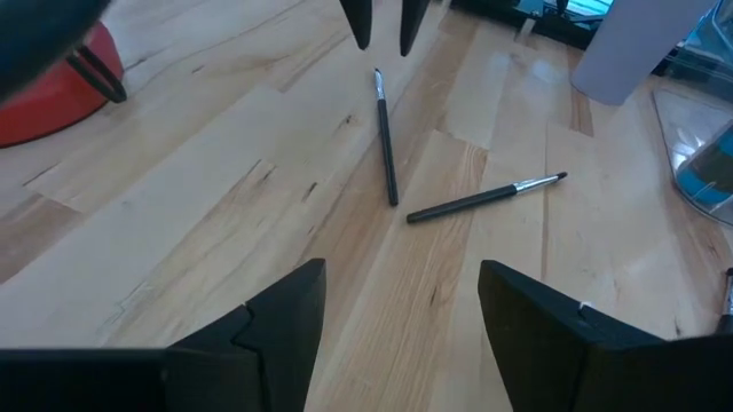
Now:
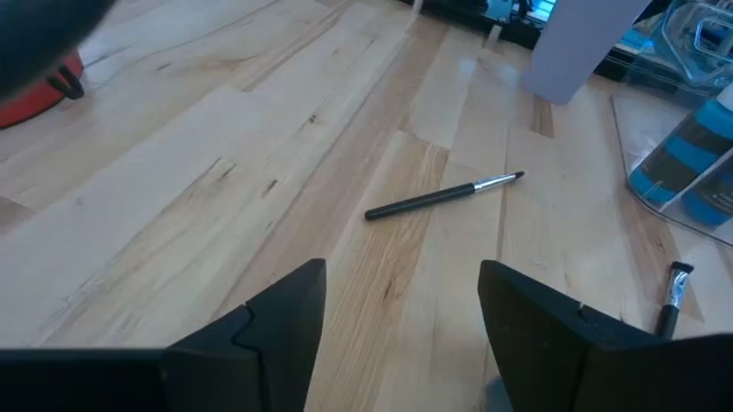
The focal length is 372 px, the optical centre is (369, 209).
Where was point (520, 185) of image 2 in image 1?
[563, 187]
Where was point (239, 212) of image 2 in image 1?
[282, 215]
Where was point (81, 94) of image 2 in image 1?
[124, 98]
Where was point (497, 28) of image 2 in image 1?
[530, 21]
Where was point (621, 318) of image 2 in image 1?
[676, 328]
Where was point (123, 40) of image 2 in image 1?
[159, 42]
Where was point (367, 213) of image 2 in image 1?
[408, 216]
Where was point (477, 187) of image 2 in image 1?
[518, 188]
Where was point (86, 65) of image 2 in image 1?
[126, 69]
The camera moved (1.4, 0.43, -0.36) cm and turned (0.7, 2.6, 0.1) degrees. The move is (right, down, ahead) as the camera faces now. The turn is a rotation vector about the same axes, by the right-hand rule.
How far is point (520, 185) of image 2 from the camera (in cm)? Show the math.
Same point in image 1: (563, 187)
Lens distortion: small
Corrected for the turn = (563, 187) rotated by (-0.7, -2.6, -0.1) degrees = (542, 192)
Disparity in x = 542 - 520 = 22 px
Pixels from centre = 542 - 369 = 173 px
Depth = (focal length · move right - pixels from centre · move ahead) / disparity = (372 · 1.4 - 173 · (-0.36)) / 22 = (520.8 - (-62.28)) / 22 = 583.08 / 22 = 26.5 cm
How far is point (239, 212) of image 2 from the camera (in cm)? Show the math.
Same point in image 1: (282, 215)
Lens distortion: small
Corrected for the turn = (282, 215) rotated by (-0.7, -2.6, -0.1) degrees = (264, 220)
Disparity in x = 264 - 239 = 25 px
Pixels from centre = 264 - 369 = -105 px
Depth = (focal length · move right - pixels from centre · move ahead) / disparity = (372 · 1.4 - (-105) · (-0.36)) / 25 = (520.8 - 37.8) / 25 = 483 / 25 = 19.3 cm
